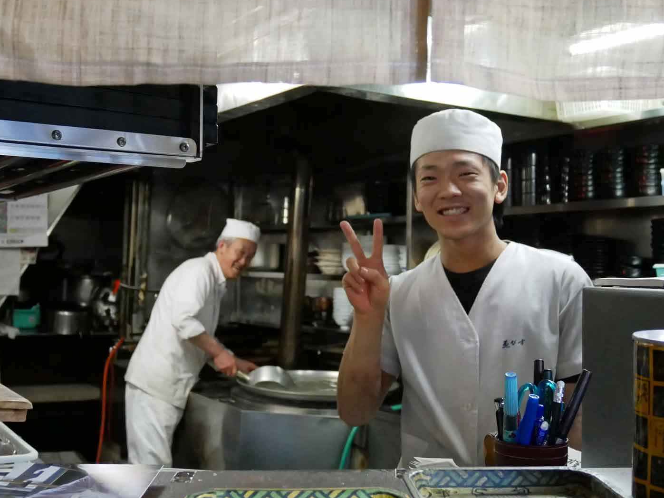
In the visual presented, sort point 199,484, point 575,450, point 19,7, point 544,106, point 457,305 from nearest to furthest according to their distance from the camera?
1. point 19,7
2. point 199,484
3. point 575,450
4. point 457,305
5. point 544,106

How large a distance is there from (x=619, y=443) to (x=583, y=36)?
77 centimetres

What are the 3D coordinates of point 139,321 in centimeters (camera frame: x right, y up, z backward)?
(-175, -65, -702)

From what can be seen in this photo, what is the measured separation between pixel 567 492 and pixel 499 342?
1354mm

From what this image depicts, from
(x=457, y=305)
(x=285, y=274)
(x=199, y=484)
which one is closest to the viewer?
(x=199, y=484)

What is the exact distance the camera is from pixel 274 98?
4.38 m

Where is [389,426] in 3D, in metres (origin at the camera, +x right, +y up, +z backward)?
(0.31, -0.94, -4.09)

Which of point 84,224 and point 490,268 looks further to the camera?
point 84,224

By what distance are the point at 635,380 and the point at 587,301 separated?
51cm

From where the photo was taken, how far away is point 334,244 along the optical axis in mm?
6843

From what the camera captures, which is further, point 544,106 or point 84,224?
point 84,224

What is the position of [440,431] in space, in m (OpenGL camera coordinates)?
(0.35, -0.59, -2.49)

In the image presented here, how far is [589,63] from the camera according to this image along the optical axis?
3.69ft

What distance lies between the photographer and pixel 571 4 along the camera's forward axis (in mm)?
1136

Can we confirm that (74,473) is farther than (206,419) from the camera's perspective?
No

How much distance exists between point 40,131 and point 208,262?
362 centimetres

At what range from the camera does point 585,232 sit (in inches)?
197

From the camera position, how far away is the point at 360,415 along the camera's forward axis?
8.32 feet

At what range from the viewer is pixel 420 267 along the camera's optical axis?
2892mm

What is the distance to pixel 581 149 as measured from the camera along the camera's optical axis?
5131mm

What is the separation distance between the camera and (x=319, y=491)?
1122mm

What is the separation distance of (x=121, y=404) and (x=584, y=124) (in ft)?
13.9

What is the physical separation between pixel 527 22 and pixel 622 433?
79cm
